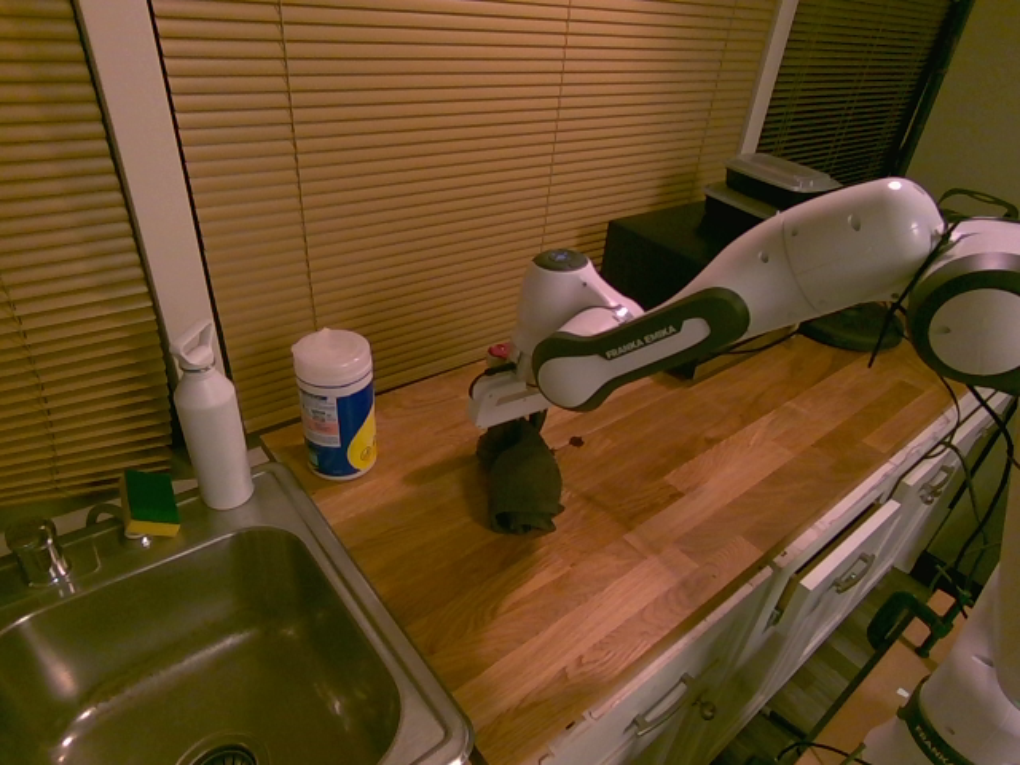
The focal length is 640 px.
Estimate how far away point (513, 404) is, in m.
0.901
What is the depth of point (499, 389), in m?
0.865
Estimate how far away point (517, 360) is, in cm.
86.4
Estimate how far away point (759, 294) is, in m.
0.610
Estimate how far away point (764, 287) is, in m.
0.608
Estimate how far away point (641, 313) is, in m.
0.787
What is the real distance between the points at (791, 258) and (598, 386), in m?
0.232
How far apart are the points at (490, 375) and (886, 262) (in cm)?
47.3
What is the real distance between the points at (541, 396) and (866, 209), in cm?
48.3
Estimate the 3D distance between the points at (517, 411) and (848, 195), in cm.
49.8
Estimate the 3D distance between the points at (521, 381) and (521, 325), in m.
0.084
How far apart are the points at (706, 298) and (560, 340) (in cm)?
17.1
